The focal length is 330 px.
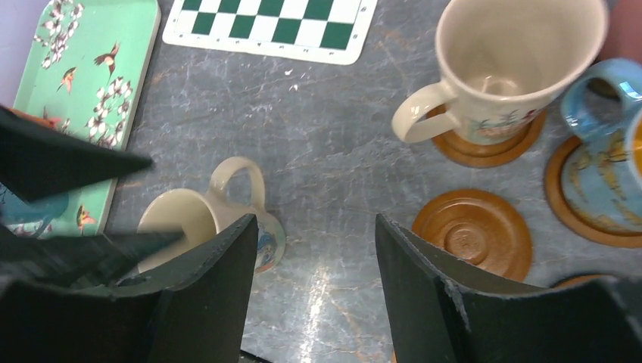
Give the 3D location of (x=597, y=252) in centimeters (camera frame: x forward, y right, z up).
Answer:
(28.6, 24.6, -6.2)

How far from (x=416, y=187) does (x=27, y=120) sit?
31.5cm

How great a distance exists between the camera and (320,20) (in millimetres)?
422

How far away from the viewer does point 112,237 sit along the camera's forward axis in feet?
0.545

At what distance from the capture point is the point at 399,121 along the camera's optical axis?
0.801 ft

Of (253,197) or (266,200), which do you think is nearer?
(253,197)

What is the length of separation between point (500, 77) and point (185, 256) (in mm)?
333

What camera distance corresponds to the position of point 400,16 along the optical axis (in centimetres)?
38.5

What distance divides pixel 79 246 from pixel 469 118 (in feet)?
0.855

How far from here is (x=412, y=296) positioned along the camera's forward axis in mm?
93

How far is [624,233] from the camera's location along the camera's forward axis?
26.9 cm

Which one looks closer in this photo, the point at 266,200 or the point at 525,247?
the point at 525,247

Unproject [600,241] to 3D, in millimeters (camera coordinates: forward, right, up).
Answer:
(279, 242, -51)

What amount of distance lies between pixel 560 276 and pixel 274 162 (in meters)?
0.319

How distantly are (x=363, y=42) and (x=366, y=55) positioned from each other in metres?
0.017

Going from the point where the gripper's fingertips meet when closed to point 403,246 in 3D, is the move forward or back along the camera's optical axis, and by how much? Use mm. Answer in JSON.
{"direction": "back", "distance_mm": 47}

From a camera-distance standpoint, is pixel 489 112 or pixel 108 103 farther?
pixel 108 103

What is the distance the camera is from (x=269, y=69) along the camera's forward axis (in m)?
0.438

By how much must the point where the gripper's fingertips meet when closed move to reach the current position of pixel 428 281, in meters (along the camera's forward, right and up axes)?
(-0.070, 0.028, -0.007)

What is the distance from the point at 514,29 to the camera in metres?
0.253

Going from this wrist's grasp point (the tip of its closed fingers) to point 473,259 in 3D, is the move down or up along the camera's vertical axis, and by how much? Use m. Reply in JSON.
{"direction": "down", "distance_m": 0.056}

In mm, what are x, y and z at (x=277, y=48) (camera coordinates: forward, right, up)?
(438, -56, 180)

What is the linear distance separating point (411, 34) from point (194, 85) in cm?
31.1

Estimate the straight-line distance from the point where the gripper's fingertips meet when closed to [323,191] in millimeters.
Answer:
235

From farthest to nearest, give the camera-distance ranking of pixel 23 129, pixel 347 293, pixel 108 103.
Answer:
pixel 108 103 → pixel 347 293 → pixel 23 129

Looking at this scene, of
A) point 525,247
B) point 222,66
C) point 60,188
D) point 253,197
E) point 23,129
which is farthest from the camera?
point 222,66

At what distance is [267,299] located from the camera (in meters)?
0.386
